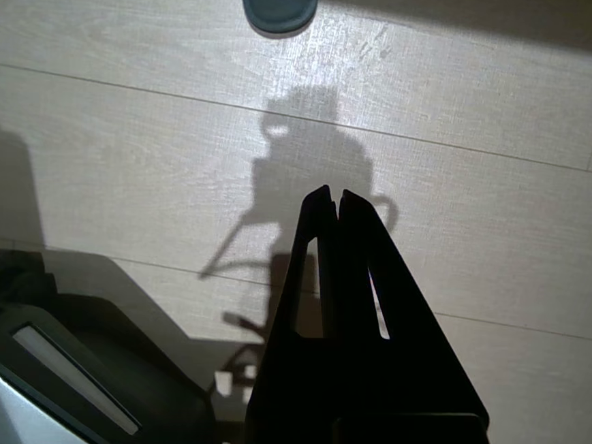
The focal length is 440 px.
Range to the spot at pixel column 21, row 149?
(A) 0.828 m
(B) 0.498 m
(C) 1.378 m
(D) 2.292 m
B
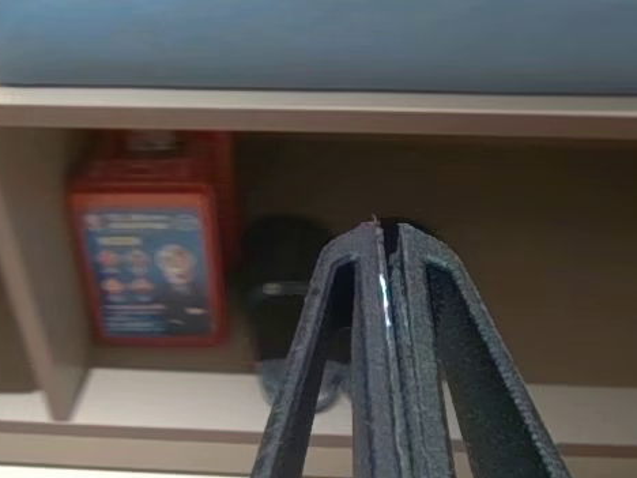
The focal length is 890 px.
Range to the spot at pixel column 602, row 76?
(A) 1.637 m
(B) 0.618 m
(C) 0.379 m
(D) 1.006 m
B
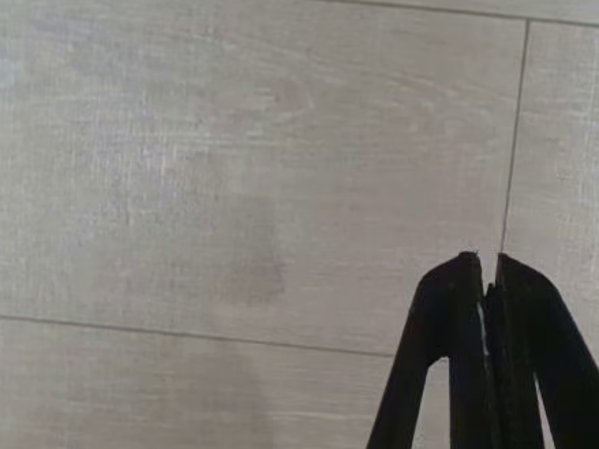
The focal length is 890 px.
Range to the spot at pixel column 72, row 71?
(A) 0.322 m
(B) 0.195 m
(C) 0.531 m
C
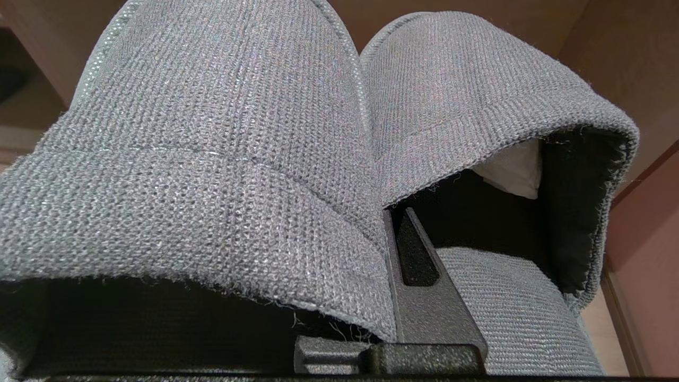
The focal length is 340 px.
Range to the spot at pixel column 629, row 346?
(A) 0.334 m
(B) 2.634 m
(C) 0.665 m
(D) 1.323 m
C
